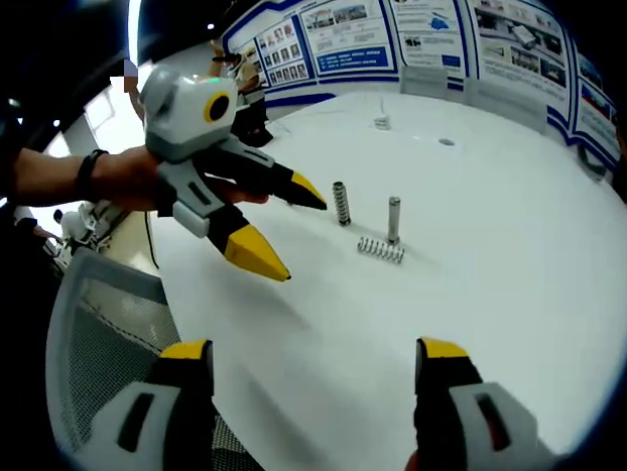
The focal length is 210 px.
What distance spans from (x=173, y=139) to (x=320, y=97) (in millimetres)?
3078

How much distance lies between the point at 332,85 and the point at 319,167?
263.1cm

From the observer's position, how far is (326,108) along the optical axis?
0.77 metres

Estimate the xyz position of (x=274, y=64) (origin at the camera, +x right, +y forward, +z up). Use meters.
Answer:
(-0.622, 2.527, 2.749)

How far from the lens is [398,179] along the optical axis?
12.27 inches

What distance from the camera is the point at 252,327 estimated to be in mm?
194

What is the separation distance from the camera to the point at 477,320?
0.460 ft

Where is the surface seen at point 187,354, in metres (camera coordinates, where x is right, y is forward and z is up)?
(-0.059, 0.075, -0.055)

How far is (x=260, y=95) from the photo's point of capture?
2.11m

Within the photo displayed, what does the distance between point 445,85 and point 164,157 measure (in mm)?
2012

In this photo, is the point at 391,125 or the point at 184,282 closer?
the point at 184,282

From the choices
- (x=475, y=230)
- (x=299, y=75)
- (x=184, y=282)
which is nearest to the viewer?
(x=475, y=230)

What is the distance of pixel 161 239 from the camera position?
14.36 inches

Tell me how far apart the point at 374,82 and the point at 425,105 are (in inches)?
68.22

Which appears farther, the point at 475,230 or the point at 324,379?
the point at 475,230

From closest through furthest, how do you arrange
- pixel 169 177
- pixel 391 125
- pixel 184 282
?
pixel 169 177 < pixel 184 282 < pixel 391 125

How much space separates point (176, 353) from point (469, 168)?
45.1 centimetres

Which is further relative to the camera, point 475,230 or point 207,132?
point 475,230

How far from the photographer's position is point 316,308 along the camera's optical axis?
19.6 centimetres

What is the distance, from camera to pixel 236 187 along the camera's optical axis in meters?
0.20

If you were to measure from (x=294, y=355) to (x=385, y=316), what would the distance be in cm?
8.8

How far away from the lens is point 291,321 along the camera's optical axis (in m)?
0.19

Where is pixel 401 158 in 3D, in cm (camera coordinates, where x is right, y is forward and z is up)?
(16.4, 35.4, 14.4)
